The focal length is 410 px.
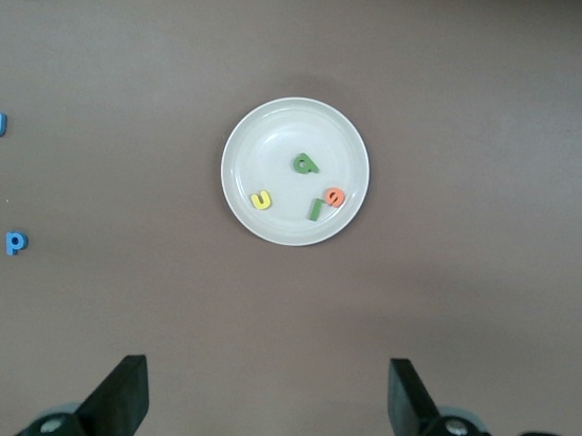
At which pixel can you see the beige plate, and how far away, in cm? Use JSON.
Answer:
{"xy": [276, 131], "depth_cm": 56.0}

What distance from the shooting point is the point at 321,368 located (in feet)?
2.04

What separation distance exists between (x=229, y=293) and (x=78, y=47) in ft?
1.31

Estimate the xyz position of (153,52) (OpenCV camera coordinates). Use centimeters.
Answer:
(-18.5, -22.3, 55.4)

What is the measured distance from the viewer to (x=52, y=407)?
2.116 ft

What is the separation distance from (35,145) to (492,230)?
2.159ft

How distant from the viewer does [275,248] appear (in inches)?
23.41

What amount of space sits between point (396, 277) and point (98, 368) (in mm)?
474

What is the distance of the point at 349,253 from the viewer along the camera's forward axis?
593 mm

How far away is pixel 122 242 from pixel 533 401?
669mm

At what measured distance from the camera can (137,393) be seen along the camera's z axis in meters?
0.14

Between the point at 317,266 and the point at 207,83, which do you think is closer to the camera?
the point at 207,83

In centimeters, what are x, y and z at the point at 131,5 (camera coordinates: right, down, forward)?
(-21.2, -28.2, 54.5)

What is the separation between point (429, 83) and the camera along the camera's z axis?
0.55 meters

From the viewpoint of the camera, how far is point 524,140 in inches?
22.09

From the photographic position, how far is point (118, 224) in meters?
0.59

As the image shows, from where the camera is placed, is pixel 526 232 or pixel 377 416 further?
pixel 377 416

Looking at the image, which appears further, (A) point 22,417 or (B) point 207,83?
(A) point 22,417
